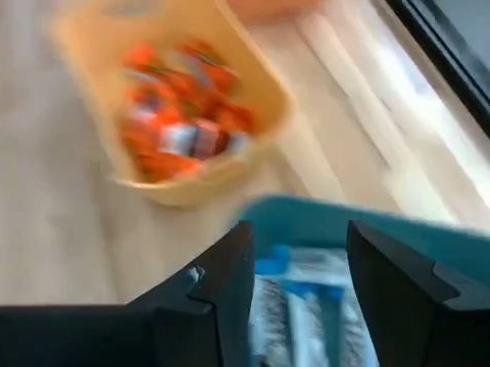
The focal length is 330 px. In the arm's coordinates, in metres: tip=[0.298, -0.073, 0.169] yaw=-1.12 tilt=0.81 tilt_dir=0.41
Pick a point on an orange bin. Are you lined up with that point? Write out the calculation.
Orange bin: pixel (99, 27)
Going straight down, the gripper lands at: (281, 297)
Offset right in the image ~ -0.174 m
Offset up in the image ~ 0.235 m
Image right, in the arm's axes = (cos(yaw), sin(yaw)) = (cos(-1.12), sin(-1.12)) = (0.436, -0.900)
Image up, in the arm's axes = (-sin(yaw), cos(yaw)) = (0.900, 0.436)
Move = offset right * image right + offset up * image up = -0.174 * (0.436, -0.900) + 0.235 * (0.900, 0.436) = (0.136, 0.259) m
Goal = tip + move = (0.298, -0.073) + (0.136, 0.259) = (0.434, 0.186) m
Distance to move = sqrt(0.136**2 + 0.259**2) = 0.293 m
Lined up (within 0.02 m)? 0.293 >= 0.02, so no
